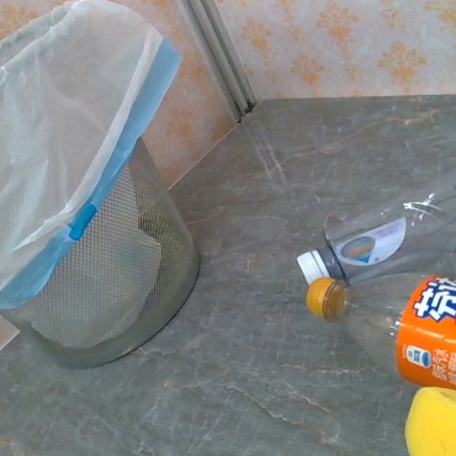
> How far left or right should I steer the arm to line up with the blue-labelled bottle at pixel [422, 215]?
19.2 centimeters right.
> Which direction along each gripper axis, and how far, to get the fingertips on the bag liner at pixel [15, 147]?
It's 10.8 centimeters left, 2.4 centimeters down and 26.1 centimeters forward in the gripper's frame.
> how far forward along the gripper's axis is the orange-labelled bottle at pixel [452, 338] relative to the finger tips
Around 14.0 centimeters forward.
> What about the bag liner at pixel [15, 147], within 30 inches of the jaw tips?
Yes
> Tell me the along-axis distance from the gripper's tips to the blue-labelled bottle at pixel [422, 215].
Estimated 26.2 centimeters.
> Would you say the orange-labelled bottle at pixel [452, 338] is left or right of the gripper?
Right, I think.
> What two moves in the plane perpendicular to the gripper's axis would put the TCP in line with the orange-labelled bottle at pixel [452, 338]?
Move 15.5 centimeters right and 9.5 centimeters down.
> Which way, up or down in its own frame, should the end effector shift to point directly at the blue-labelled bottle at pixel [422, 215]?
It's down.
